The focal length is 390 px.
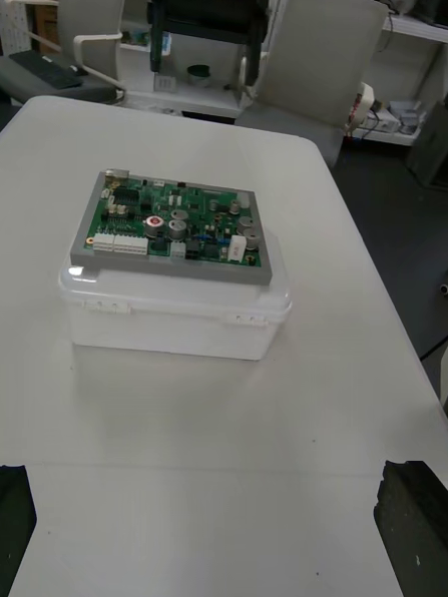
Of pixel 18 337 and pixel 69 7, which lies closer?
pixel 18 337

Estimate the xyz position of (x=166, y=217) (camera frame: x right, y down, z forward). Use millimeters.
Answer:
(-62, -87, 422)

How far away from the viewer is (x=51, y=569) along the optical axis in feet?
1.01

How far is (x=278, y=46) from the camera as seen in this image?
1.70m

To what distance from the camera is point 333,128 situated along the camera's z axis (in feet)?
6.10

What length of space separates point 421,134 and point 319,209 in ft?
7.99

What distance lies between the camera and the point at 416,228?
2.32 meters

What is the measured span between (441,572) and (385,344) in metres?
0.53

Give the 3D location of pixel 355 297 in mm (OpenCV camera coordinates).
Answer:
(208, -1, 630)

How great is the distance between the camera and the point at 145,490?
365mm

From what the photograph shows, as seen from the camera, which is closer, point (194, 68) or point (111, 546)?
point (111, 546)

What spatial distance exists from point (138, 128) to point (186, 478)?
80.4 cm

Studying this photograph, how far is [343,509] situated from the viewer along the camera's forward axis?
390 mm

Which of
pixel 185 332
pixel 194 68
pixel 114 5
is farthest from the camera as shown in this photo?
pixel 194 68

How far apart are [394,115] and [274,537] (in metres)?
3.13

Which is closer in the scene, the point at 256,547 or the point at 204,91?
the point at 256,547

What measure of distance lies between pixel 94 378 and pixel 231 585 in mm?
241

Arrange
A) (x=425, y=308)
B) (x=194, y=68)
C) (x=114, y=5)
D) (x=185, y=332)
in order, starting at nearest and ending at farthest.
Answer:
(x=185, y=332) < (x=114, y=5) < (x=425, y=308) < (x=194, y=68)

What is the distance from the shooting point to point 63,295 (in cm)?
39.3

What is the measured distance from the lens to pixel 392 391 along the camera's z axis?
0.51 meters

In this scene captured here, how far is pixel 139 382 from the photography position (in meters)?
0.45

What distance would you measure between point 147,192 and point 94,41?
1525mm

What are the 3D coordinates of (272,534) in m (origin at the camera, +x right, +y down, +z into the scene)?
(0.044, 0.218, 0.360)
